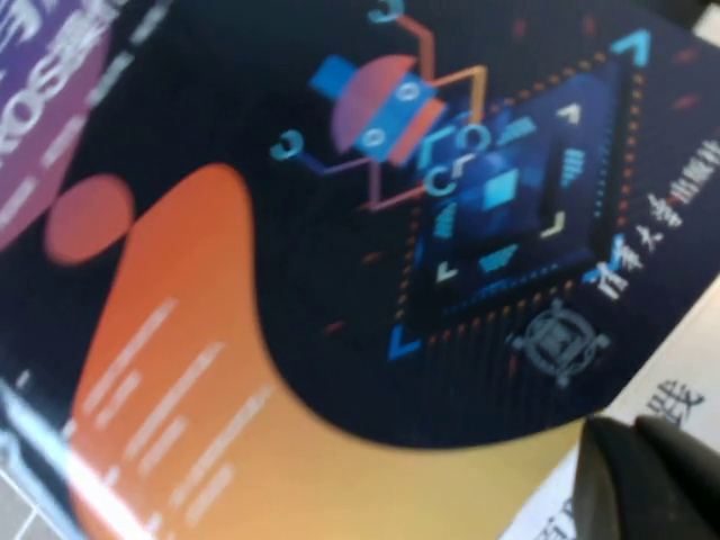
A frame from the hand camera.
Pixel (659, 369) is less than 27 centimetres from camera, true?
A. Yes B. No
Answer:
A.
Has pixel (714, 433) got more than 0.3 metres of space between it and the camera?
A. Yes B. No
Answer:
B.
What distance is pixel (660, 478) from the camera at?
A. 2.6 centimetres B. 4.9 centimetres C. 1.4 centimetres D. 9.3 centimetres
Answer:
D.
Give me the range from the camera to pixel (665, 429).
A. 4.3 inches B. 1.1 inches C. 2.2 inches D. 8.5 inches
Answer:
A.
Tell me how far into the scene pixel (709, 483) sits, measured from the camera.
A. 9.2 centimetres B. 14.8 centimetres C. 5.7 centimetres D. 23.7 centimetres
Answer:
A.
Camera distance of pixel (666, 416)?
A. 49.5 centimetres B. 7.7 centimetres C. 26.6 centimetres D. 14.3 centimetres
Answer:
D.
